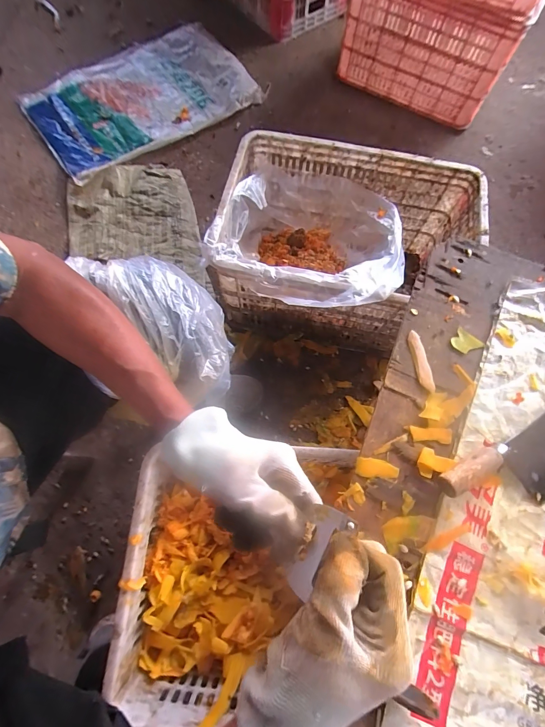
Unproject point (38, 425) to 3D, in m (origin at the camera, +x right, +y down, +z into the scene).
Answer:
(-0.256, 0.067, 0.360)

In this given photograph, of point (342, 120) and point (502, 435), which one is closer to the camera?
point (502, 435)

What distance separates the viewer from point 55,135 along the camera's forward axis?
103.5cm

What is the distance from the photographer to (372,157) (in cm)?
71.0

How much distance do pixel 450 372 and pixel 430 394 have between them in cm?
5.0

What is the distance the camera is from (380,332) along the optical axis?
2.518 feet

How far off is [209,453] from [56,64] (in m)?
1.604

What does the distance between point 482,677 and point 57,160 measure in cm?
147.5

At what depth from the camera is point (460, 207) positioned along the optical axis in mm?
767

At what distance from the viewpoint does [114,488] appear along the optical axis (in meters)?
0.758

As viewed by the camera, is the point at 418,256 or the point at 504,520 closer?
the point at 504,520

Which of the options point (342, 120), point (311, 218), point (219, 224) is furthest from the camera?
point (342, 120)

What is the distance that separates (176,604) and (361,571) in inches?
16.94

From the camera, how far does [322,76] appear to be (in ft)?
3.623

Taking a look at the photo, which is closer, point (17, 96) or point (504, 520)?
point (504, 520)

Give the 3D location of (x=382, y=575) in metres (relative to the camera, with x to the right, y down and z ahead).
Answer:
(0.066, 0.127, 0.197)

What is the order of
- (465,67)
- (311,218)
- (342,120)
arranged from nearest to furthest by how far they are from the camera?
(311,218) < (465,67) < (342,120)

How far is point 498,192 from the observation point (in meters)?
1.034

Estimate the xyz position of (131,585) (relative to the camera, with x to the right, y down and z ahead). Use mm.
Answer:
(-194, 305, 451)

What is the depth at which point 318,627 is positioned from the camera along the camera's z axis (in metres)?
0.182

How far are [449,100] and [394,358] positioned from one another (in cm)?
111.9

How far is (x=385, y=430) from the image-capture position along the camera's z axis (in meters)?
0.444

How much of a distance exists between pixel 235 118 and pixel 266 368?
83.3 centimetres
